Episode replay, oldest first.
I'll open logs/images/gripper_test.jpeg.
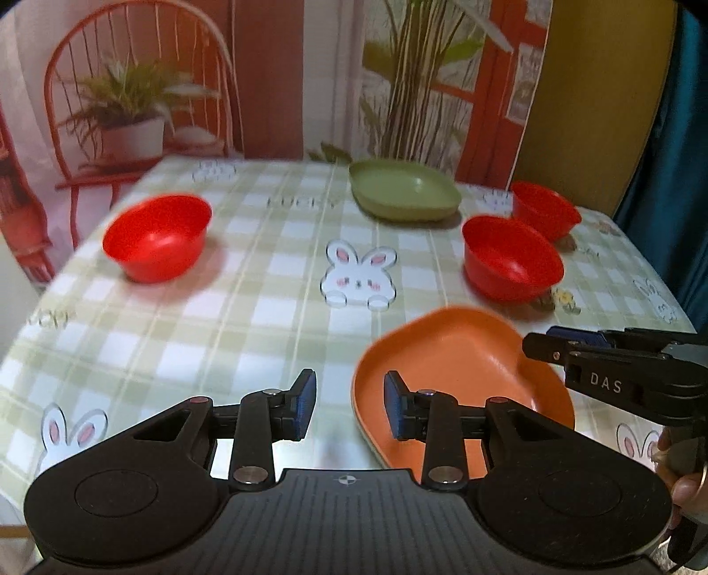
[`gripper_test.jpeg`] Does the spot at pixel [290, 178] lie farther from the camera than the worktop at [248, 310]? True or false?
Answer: True.
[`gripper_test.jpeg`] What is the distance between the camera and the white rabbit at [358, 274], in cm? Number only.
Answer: 30.8
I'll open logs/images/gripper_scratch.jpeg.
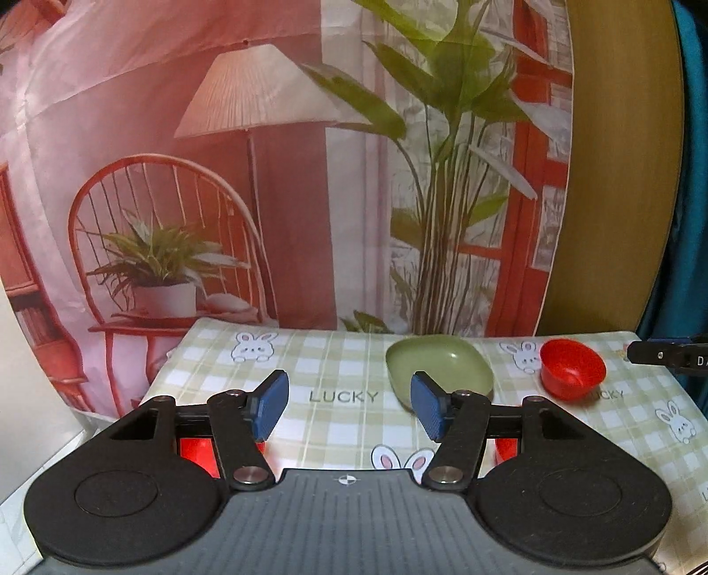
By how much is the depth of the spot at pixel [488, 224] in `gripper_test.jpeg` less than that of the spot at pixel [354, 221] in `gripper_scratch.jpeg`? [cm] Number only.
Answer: 15.9
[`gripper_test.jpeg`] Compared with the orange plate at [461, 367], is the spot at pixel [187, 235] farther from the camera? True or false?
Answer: True.
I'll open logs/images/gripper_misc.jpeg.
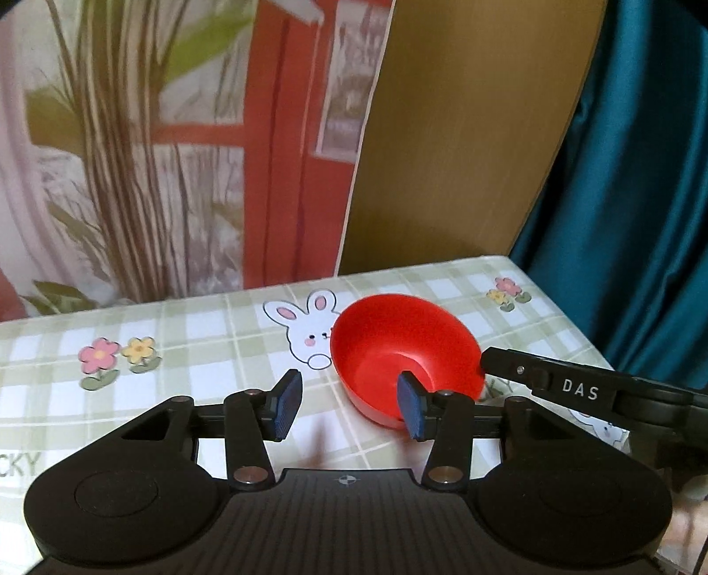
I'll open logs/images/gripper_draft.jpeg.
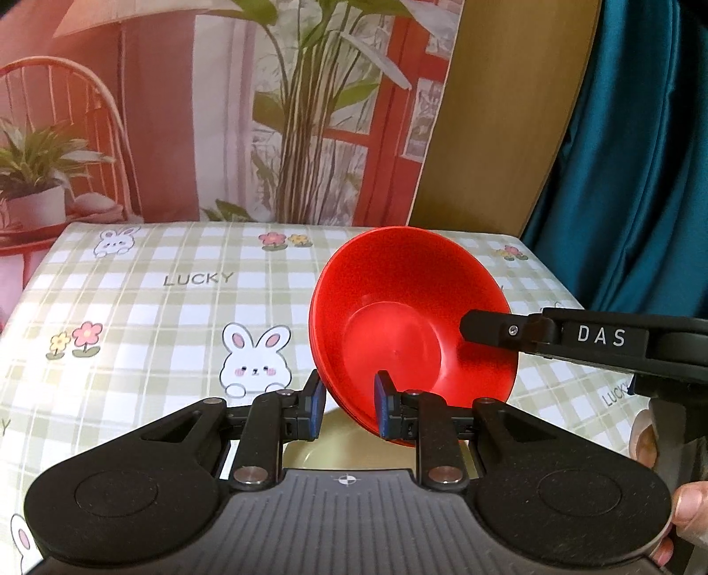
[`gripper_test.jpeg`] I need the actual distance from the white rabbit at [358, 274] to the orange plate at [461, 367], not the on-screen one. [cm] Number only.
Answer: 12.6
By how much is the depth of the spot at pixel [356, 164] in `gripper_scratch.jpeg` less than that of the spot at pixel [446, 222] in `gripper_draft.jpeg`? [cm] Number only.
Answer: 15.0
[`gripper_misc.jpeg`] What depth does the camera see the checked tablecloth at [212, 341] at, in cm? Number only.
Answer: 26.1
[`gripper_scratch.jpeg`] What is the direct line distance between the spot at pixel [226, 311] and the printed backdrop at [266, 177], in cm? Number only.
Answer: 26.8
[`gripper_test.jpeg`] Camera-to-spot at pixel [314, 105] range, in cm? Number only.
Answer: 46.8
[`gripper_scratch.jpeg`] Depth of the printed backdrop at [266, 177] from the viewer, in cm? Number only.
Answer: 43.8
